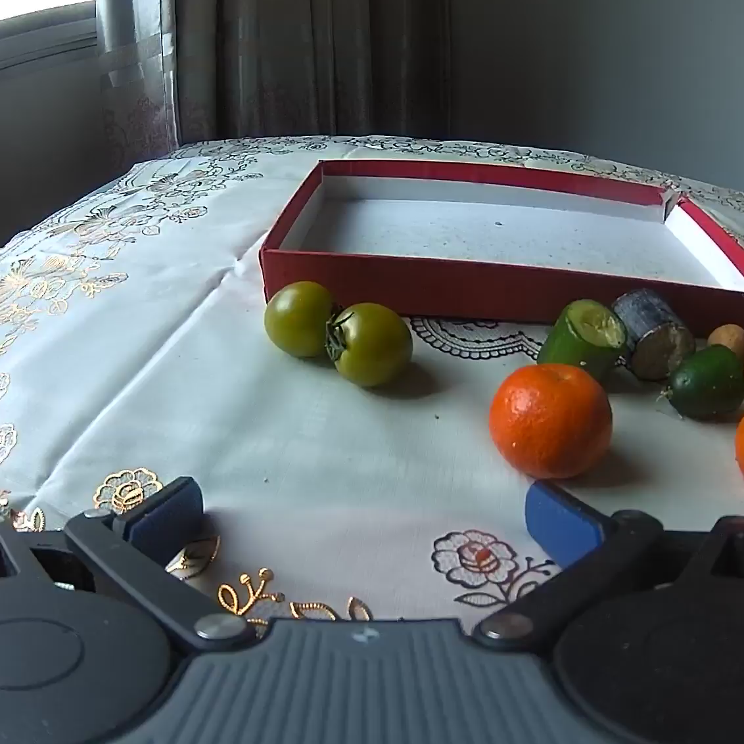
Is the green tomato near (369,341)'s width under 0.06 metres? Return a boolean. True
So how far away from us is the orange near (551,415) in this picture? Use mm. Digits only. 146
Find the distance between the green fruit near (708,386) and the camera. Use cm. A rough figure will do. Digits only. 17
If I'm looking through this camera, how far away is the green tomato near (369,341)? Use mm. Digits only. 190
